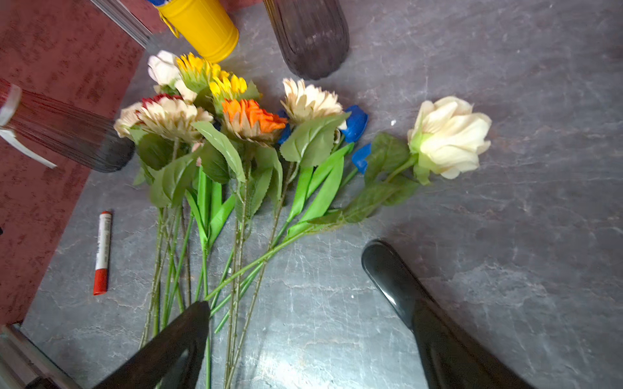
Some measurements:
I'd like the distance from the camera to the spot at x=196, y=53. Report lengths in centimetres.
Somewhere near 49.2 centimetres.
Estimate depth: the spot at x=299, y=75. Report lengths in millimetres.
Depth: 347 millimetres.
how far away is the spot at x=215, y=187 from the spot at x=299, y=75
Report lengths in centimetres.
They're about 20.8 centimetres apart.
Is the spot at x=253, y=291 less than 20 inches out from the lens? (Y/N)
Y
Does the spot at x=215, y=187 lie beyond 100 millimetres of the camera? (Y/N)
Y
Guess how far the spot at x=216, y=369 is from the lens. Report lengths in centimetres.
I'd estimate 26.9 centimetres.
